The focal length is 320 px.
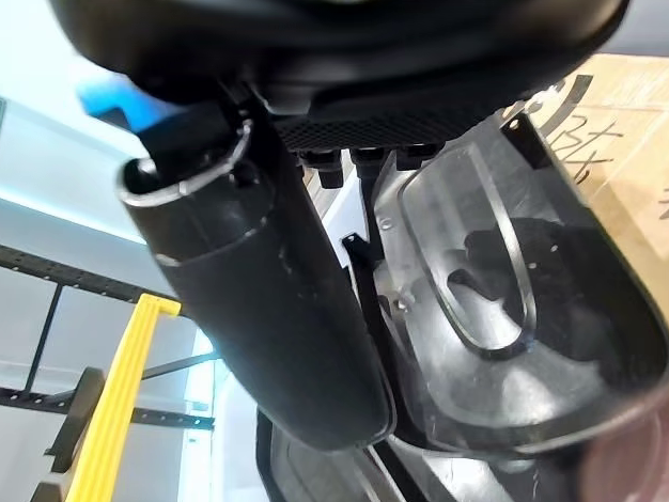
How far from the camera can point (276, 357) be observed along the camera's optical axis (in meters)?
0.063

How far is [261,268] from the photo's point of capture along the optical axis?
5.4 centimetres

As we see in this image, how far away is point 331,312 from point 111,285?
0.885 metres

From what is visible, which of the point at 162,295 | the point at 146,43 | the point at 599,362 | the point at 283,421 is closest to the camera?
the point at 146,43

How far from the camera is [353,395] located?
2.88 inches

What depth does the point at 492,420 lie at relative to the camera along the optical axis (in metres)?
0.134

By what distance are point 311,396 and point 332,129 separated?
0.056 meters

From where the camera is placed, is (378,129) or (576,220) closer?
(378,129)

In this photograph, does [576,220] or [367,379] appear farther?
[576,220]

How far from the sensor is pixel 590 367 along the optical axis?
0.124 meters

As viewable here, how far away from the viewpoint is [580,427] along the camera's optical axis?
0.383 feet

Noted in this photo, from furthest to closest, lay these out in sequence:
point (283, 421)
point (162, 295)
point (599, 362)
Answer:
point (162, 295) → point (599, 362) → point (283, 421)

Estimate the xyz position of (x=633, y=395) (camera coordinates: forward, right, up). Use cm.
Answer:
(11.0, 10.4, -5.1)

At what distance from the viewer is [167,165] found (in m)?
0.052

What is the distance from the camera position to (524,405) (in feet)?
0.428

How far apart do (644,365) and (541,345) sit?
0.033m

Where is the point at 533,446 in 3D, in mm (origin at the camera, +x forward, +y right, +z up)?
(125, 79, -78)

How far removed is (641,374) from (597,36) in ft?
0.395

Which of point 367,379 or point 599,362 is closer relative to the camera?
point 367,379

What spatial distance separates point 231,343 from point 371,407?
1.53 inches

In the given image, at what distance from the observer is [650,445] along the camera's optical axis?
0.120 meters

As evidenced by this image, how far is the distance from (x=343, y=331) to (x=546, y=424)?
11.1 centimetres

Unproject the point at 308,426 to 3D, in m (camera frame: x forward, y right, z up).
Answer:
(0.074, -0.006, -0.041)
